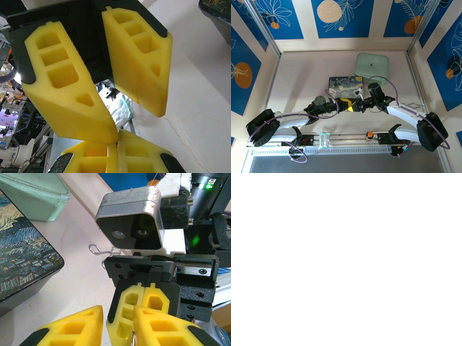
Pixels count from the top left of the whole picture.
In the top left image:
In camera coordinates, the spot at pixel (100, 57) has a depth of 122 mm.
The spot at pixel (222, 59) has a depth from the camera of 203 mm.
The scene depth at the spot at pixel (56, 157) is 580 mm.
